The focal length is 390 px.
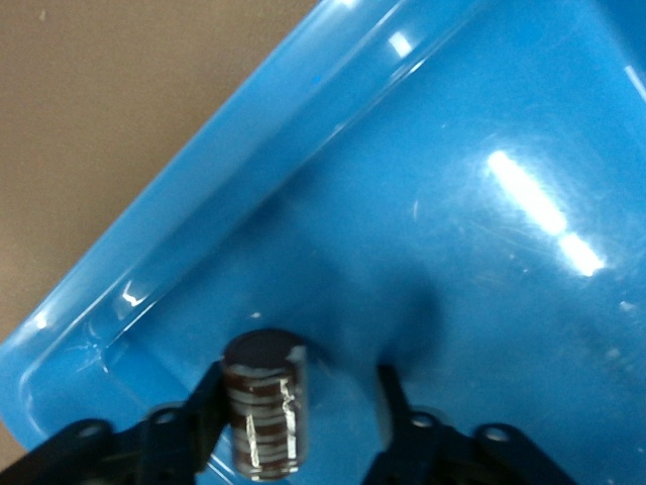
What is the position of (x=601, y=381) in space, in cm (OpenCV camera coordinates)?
(9.9, 4.9, 14.0)

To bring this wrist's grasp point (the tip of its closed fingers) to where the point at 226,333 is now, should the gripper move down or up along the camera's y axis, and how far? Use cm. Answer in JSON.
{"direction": "up", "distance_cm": 2.8}

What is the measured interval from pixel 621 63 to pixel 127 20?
14.5cm

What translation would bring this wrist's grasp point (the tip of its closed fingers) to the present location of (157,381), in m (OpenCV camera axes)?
(-0.061, -0.005, 0.001)

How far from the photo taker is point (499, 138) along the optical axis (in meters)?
0.12

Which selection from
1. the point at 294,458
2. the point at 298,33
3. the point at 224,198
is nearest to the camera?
the point at 298,33

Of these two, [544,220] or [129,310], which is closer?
[544,220]

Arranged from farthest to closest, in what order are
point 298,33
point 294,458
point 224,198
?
point 294,458
point 224,198
point 298,33

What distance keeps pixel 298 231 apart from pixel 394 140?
0.04m

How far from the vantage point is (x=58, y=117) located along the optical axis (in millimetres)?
134

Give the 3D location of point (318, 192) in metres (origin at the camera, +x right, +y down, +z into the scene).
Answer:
(-0.003, -0.018, 0.129)

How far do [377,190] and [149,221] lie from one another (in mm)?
69

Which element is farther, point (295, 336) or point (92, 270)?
point (295, 336)

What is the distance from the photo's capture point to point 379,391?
0.464ft

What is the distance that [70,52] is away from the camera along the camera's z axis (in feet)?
0.41

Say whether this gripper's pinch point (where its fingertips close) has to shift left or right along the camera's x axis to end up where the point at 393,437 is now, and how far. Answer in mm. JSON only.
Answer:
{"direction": "right", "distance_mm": 29}

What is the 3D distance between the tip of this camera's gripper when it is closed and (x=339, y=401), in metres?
0.02

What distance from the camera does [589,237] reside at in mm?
123

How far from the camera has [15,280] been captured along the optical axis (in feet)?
0.53

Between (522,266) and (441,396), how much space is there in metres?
0.06

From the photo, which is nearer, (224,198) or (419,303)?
(224,198)

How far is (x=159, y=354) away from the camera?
0.16 m

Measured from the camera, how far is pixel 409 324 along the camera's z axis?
14.2cm

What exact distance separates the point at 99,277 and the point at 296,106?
0.08m

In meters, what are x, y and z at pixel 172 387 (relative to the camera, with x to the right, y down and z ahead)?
(-0.066, 0.060, 0.166)

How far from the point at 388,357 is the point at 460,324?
0.03 meters

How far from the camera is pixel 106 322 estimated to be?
0.459 ft
